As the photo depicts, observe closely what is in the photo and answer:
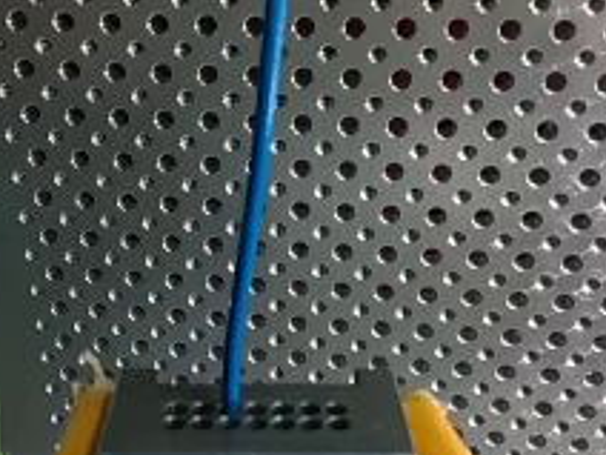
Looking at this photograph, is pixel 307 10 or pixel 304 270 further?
pixel 304 270

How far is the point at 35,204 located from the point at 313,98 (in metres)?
0.14

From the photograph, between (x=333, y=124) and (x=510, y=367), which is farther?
(x=510, y=367)

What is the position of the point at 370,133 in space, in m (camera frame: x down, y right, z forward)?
(-0.040, 0.028, 0.372)

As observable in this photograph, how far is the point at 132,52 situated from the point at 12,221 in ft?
0.34

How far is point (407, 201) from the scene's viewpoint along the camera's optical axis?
15.13 inches

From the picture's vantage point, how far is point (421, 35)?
353mm

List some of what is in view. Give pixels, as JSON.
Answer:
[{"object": "connector", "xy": [255, 427]}]

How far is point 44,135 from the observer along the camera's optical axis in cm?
38.3

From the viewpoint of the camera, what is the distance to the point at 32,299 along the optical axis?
42.2 cm

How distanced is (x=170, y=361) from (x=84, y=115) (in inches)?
5.19

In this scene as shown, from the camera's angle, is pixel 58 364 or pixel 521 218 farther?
pixel 58 364

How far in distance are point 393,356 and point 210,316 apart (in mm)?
92

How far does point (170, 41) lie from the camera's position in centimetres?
36.2

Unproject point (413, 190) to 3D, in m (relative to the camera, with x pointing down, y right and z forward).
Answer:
(-0.016, 0.048, 0.382)

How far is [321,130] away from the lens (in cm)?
37.3

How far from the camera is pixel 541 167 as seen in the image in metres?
0.37

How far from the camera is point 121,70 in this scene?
37.0 cm
